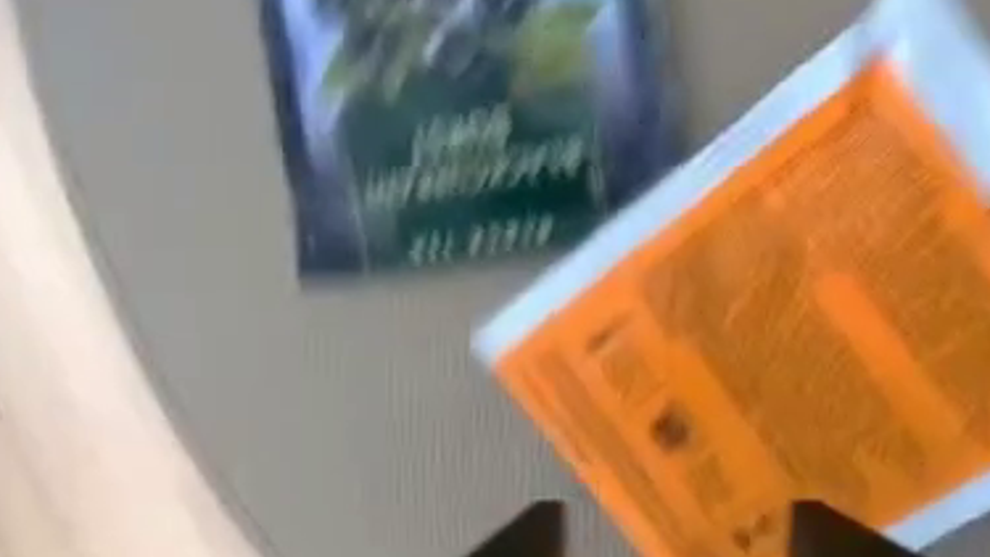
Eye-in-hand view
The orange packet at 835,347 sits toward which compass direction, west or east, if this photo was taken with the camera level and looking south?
west
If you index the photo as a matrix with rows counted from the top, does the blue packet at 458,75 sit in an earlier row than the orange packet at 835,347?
yes
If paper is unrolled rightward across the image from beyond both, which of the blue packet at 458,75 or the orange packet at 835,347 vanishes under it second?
the orange packet
